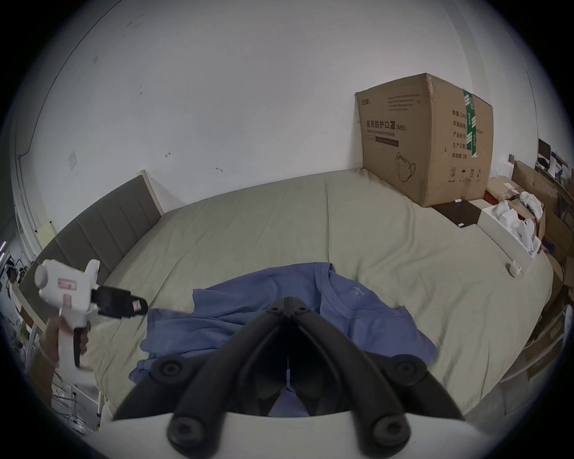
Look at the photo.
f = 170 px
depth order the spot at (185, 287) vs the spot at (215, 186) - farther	the spot at (215, 186)
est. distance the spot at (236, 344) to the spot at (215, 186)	114 cm
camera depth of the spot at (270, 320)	8 cm
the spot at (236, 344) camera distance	6 cm
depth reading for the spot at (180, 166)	95 cm
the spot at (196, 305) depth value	35 cm
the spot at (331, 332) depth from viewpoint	7 cm
